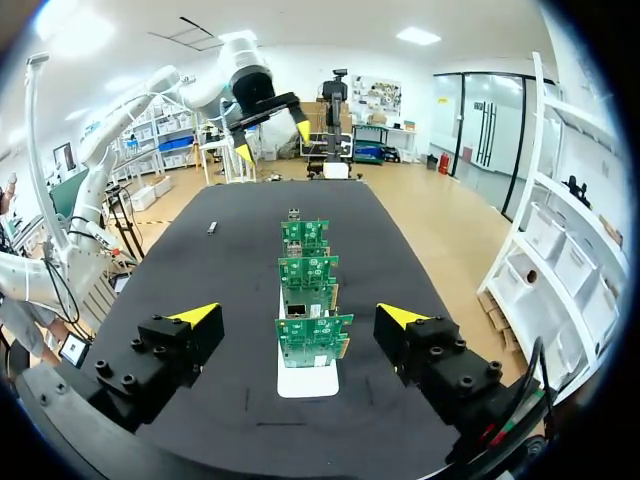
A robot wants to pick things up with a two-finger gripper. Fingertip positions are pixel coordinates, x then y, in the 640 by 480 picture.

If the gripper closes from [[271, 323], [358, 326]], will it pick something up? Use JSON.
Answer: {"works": true}

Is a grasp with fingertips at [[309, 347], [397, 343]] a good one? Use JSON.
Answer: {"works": false, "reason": "slips"}

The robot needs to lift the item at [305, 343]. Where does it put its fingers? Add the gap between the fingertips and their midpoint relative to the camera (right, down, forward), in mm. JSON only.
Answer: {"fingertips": [[269, 329], [358, 327]], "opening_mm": 80, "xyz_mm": [6, 86, 175]}

